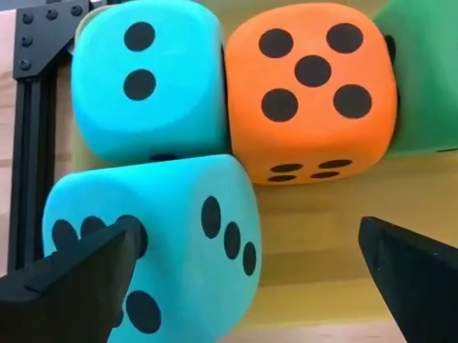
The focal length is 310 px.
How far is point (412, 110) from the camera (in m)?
0.140
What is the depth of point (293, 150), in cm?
14.3
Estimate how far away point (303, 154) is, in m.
0.145
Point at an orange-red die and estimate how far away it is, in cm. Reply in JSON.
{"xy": [311, 90], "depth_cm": 14.1}
